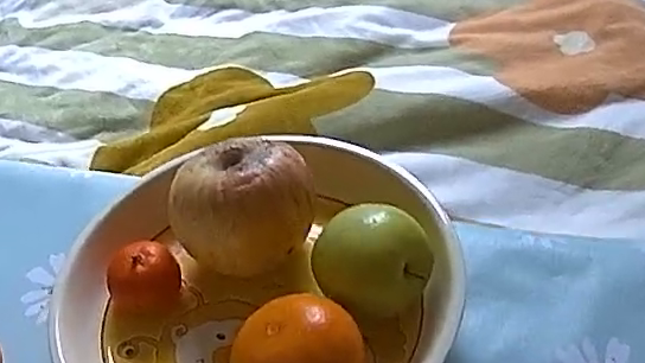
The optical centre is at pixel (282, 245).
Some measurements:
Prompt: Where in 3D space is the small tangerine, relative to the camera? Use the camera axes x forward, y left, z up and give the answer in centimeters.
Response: 35.5, 7.1, -0.9

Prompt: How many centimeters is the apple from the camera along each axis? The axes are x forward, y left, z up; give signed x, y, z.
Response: 33.3, 2.2, 2.4

